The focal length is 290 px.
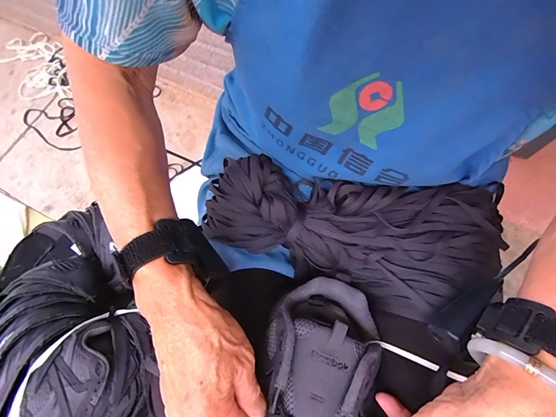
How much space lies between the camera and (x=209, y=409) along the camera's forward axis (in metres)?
0.190

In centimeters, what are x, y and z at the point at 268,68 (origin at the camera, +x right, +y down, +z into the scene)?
(-0.7, -11.1, 23.3)

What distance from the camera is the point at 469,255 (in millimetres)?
290

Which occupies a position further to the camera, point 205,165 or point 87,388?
point 87,388

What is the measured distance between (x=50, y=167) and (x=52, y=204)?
13.0 cm

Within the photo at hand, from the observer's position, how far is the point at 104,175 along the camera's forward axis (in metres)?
0.216

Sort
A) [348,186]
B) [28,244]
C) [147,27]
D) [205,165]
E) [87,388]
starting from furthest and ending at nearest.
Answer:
[28,244] → [87,388] → [205,165] → [348,186] → [147,27]

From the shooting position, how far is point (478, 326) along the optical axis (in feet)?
0.766

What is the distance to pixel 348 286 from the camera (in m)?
0.305

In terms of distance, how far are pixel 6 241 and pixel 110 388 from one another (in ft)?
2.111

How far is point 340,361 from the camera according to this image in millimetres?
245

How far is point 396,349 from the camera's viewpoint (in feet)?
0.908

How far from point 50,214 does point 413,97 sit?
0.981m

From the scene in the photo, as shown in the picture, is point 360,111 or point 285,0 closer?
point 285,0

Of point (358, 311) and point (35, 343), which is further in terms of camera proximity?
point (35, 343)

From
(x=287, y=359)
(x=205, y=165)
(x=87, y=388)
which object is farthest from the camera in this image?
(x=87, y=388)

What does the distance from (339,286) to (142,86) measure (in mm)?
267

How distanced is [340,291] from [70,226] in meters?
0.616

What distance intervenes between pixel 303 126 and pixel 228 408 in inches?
8.68

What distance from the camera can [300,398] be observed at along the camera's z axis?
0.764 ft

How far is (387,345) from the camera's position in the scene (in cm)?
28.2

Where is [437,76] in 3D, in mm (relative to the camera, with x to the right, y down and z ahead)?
(114, -95, 211)

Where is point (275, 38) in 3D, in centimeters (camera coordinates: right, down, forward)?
(-0.2, -12.1, 20.9)
